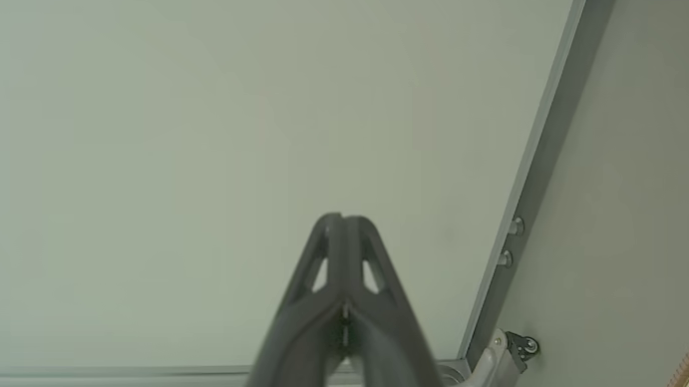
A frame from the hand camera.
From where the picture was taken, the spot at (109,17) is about 67 centimetres away.
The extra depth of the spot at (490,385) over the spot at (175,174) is 23 centimetres.
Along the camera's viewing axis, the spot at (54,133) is 75 centimetres out.
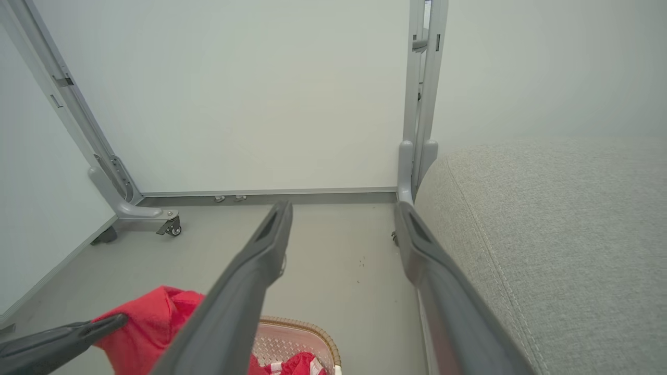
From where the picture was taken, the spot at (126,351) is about 20 centimetres away.
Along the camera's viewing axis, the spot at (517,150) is 39 centimetres out.
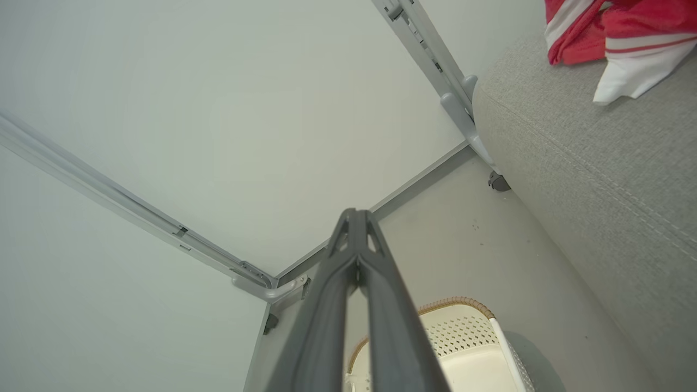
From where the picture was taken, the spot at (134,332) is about 67 centimetres away.
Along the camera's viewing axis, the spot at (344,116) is 76 centimetres out.
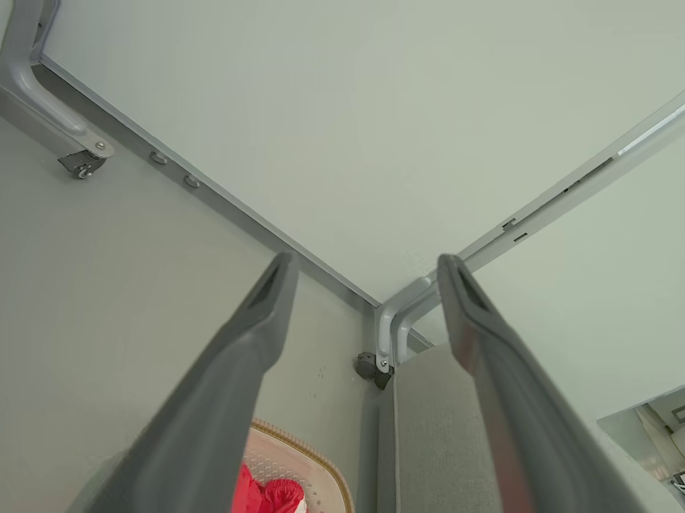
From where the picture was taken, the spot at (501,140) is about 69 centimetres away.
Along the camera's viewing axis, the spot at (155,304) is 62 centimetres out.
